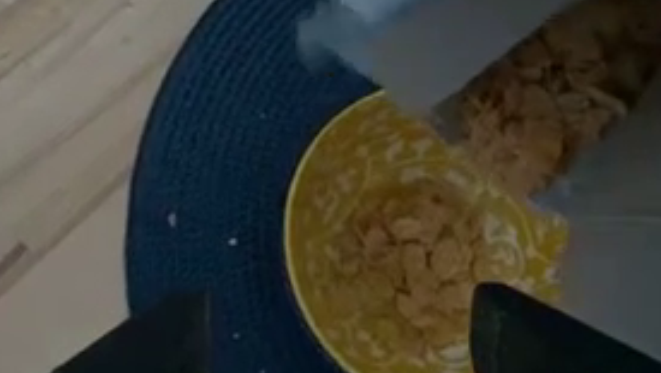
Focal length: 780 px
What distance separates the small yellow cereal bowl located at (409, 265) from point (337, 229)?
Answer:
Close to 34 mm.
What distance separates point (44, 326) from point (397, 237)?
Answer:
Close to 145 mm.
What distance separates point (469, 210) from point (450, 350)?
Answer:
Close to 59 mm.
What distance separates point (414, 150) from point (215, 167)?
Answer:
Close to 85 mm.
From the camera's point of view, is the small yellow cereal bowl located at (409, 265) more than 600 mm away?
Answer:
No
